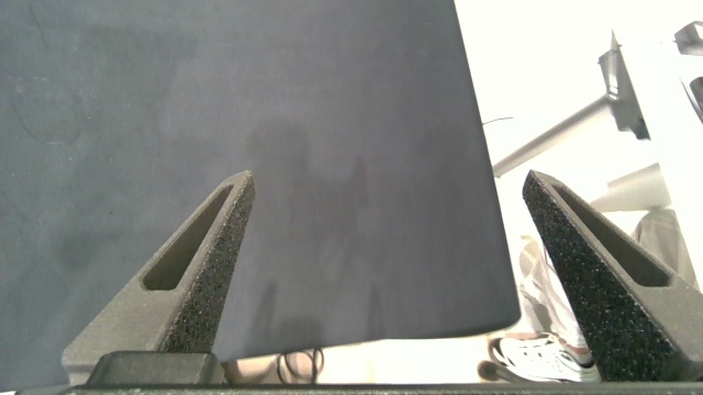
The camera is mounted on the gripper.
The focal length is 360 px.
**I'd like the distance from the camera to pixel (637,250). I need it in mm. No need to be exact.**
86 millimeters

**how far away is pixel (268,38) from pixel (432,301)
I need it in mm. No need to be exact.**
345 millimeters

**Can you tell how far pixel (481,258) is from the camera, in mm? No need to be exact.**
392 millimeters

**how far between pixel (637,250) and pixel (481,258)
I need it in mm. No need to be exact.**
318 millimeters

